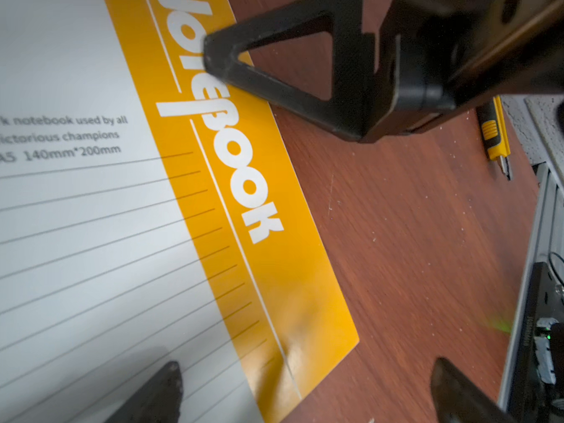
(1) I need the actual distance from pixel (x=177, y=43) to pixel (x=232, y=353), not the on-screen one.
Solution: 128 mm.
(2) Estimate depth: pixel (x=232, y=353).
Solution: 114 mm.
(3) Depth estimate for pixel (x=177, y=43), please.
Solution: 133 mm.
